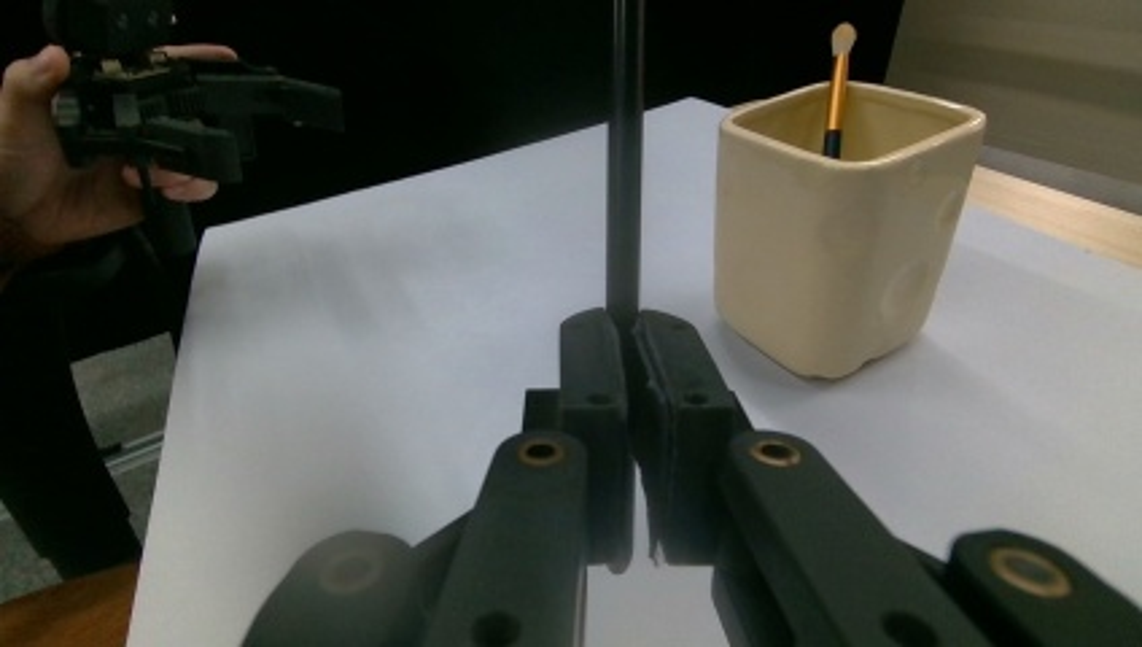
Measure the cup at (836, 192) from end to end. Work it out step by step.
Real size: about 13.6 cm
Opposite edges: (794, 373), (862, 85)
Apparent size = sqrt((862 - 794)^2 + (373 - 85)^2) = 296 px
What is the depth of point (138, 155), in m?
0.262
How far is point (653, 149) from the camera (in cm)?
52.6
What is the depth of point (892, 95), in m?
0.258
